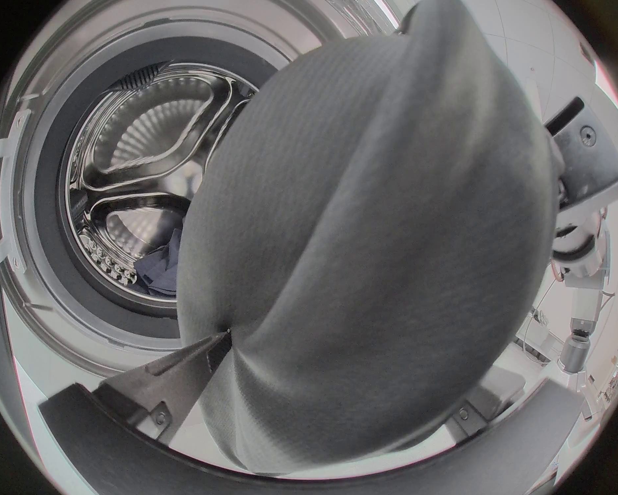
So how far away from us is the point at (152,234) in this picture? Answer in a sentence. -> It's 296 millimeters away.
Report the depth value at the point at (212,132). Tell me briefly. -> About 294 millimeters from the camera.
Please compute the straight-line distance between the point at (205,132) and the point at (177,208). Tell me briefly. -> approx 175 millimeters
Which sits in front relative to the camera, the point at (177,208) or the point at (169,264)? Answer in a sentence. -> The closer one is the point at (169,264).
